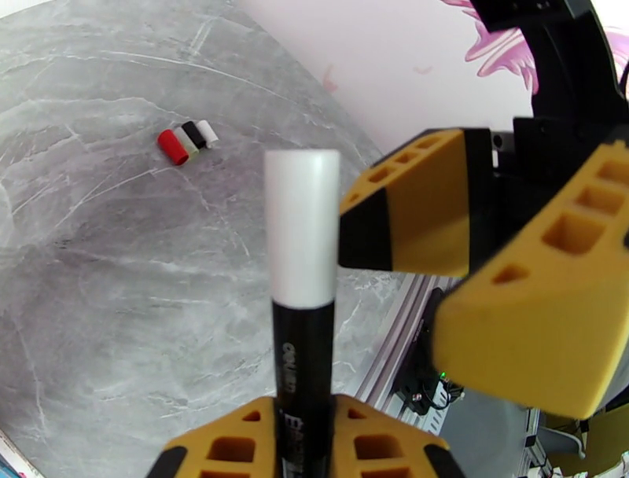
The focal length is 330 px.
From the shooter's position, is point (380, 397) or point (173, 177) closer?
point (173, 177)

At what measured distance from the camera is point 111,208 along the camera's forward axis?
0.247 metres

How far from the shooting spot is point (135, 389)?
204mm

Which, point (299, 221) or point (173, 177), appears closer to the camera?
point (299, 221)

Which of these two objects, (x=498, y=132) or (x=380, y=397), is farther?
(x=380, y=397)

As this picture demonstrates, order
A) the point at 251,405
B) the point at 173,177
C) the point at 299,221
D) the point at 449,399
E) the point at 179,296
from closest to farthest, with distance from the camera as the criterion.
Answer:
the point at 299,221, the point at 251,405, the point at 179,296, the point at 173,177, the point at 449,399

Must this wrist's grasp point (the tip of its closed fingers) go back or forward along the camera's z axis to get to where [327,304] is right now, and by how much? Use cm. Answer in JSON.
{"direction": "back", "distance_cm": 2.3}

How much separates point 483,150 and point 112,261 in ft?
0.858

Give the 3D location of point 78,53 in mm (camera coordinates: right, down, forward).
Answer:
(-287, -243, 269)

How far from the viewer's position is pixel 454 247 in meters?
0.113

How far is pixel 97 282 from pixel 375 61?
582mm

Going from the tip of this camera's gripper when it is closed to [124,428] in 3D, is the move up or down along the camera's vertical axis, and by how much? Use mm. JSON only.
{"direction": "down", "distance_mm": 85}

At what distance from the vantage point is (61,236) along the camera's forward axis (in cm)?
21.0

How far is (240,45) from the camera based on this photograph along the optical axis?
463 mm

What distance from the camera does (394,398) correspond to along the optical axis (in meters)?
0.349

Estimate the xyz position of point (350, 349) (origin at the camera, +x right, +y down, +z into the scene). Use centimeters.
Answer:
(4.6, 10.9, 34.2)

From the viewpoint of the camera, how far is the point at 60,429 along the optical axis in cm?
15.1

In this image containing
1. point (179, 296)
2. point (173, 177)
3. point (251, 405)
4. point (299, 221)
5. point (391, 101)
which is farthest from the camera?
point (391, 101)

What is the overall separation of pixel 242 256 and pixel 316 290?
0.254 m

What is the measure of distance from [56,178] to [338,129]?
422 millimetres

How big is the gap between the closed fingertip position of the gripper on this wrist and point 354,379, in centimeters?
25.9

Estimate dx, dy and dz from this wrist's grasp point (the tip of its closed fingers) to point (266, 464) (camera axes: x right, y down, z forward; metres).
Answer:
(-0.011, -0.002, -0.032)

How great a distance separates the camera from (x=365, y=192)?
0.102m

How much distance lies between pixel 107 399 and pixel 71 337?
0.053 meters

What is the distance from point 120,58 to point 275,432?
43.5cm

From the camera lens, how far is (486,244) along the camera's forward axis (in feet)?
0.388

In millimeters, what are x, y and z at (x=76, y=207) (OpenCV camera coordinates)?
(-197, -34, 226)
